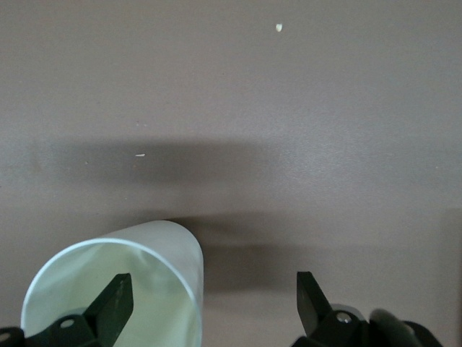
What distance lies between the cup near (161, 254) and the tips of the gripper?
about 0.059 meters

